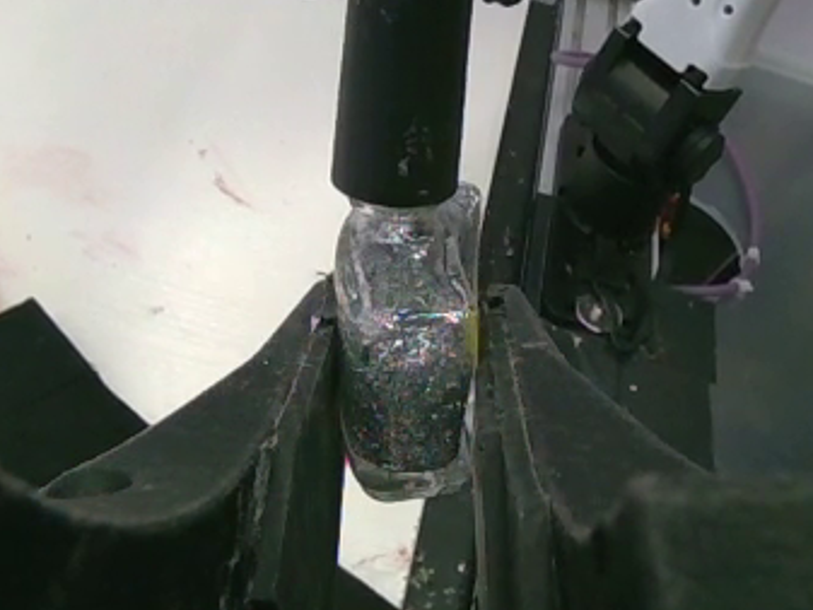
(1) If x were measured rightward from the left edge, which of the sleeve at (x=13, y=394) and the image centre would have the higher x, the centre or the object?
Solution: the centre
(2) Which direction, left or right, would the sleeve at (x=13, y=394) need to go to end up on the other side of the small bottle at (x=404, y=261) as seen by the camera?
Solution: right
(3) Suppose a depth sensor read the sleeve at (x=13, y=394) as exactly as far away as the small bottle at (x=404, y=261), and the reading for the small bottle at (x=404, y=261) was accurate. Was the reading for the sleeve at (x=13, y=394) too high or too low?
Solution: too low
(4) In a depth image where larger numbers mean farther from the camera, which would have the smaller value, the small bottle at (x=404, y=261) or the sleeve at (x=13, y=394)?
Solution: the small bottle
